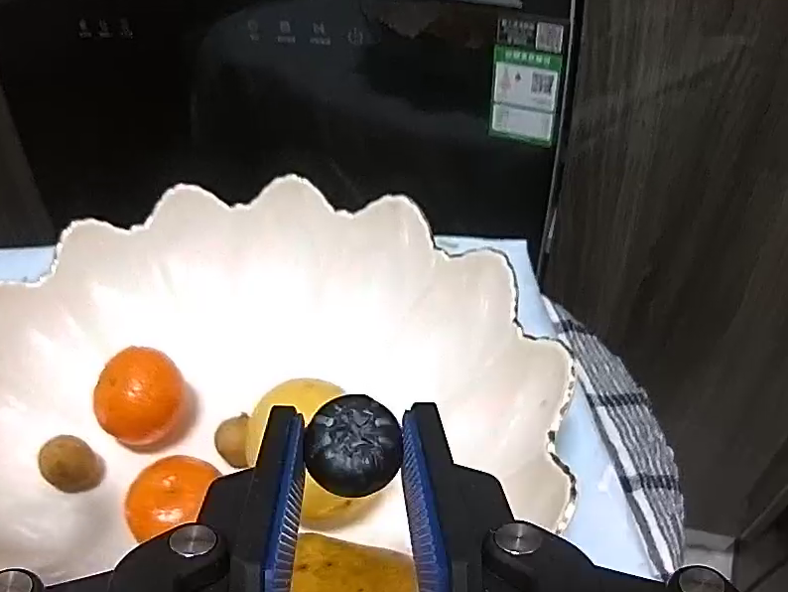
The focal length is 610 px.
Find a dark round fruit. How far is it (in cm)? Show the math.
Position in the image: (354, 436)
Edge pixels: (352, 394), (352, 498)
Span in pixels = 498 - 394 = 104 px
Actual span ≈ 2.1 cm
Distance from the camera = focal length × actual span / span in pixels = 610 × 2.1 / 104 = 12.3 cm
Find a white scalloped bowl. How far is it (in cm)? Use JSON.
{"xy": [261, 292], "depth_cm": 32.7}
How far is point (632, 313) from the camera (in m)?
0.445
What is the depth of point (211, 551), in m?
0.076
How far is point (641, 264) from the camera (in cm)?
41.6
